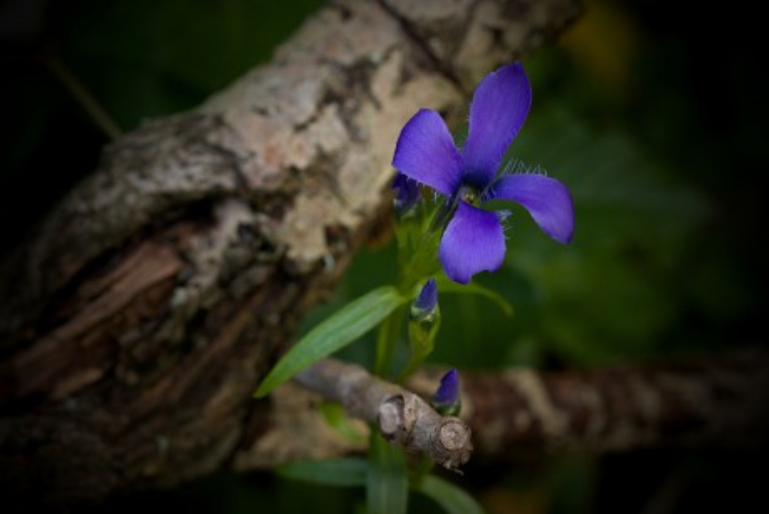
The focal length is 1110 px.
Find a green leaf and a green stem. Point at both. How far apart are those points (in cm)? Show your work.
Green leaf: pixel (333, 334), depth: about 25.2 cm
Green stem: pixel (388, 342), depth: about 27.4 cm
Difference in the image plane: about 1.3 cm
Depth difference = 27.4 - 25.2 = 2.2 cm
Total distance = sqrt(difference in the image plane^2 + depth difference^2) = sqrt(1.3^2 + 2.2^2) = 2.6 cm
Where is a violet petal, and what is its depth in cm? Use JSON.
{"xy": [495, 121], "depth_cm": 23.0}
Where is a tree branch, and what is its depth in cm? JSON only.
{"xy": [392, 411], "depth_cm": 22.6}
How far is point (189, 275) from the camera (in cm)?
27.8
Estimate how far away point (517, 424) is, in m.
0.366
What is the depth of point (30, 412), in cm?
27.7
